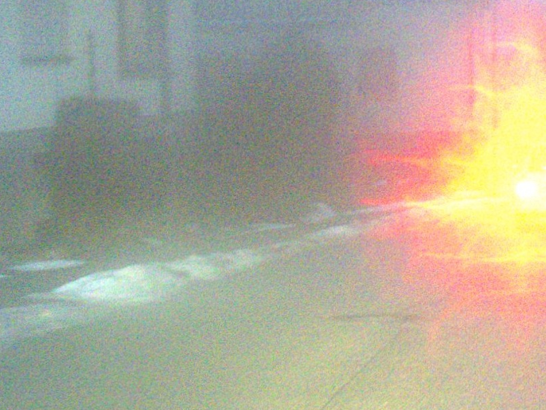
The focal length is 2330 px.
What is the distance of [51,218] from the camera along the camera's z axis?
94.0ft

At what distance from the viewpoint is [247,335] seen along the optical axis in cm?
1816

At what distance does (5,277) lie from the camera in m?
23.0

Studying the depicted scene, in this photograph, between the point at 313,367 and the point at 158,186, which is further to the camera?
the point at 158,186

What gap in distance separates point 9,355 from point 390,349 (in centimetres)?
263

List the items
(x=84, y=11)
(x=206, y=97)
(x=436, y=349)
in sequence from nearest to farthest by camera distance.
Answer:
(x=436, y=349) → (x=84, y=11) → (x=206, y=97)

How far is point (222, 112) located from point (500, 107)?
797 inches

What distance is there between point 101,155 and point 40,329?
31.5 feet

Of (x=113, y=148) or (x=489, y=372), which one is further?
(x=113, y=148)

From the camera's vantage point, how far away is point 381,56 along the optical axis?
55.9 m

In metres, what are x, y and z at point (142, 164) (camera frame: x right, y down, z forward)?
(-1.53, -0.47, 27.54)

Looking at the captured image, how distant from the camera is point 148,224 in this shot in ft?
95.7

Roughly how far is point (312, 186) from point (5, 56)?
982cm

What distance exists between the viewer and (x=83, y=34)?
3032 centimetres

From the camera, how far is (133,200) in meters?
27.7

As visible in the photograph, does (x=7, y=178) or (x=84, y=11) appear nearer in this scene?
(x=7, y=178)

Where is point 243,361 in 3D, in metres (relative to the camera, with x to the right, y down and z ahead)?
(-0.20, 1.04, 15.69)

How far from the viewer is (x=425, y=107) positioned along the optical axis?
5588cm

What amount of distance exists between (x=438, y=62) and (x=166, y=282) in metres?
34.4

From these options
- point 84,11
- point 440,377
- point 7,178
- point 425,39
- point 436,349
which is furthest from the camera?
point 425,39

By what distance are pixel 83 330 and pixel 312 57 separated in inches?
896

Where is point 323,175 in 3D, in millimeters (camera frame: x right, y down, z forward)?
(779, -457, 36288)

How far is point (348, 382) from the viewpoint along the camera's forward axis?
14126 mm
